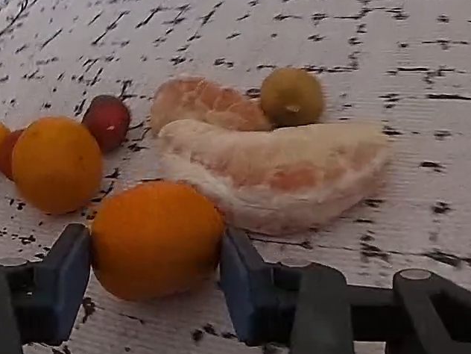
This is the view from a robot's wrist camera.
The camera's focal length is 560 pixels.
### Seen from the reverse side of a transparent slide of this photo, which side of the small orange fruit @ (57, 154) is the brown-green fruit @ (293, 98) on: left or right?
(A) right (B) left
B

### In a mirrored copy of this image, which would be further right, the small orange fruit @ (57, 154) or the peeled pomelo segment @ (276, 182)?
(A) the peeled pomelo segment (B) the small orange fruit
B

